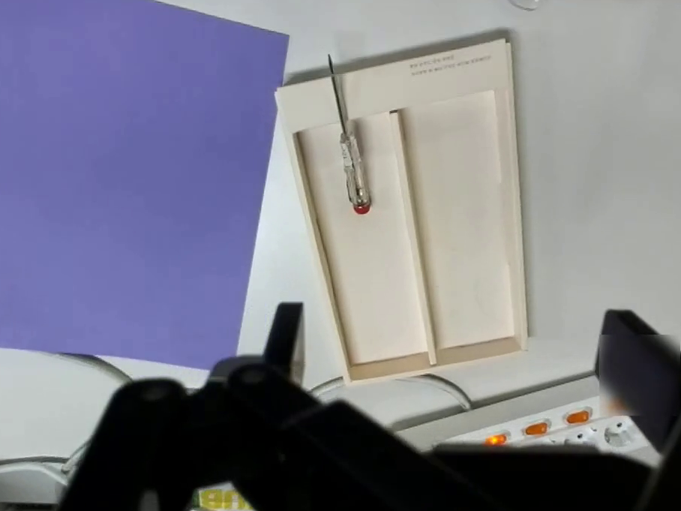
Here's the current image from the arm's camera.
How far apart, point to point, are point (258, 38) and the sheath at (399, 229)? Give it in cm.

I'd need a view that shows the sheath, and this one doesn't.

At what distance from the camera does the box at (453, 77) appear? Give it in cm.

43.2 centimeters

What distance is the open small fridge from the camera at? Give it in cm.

I don't see an open small fridge.

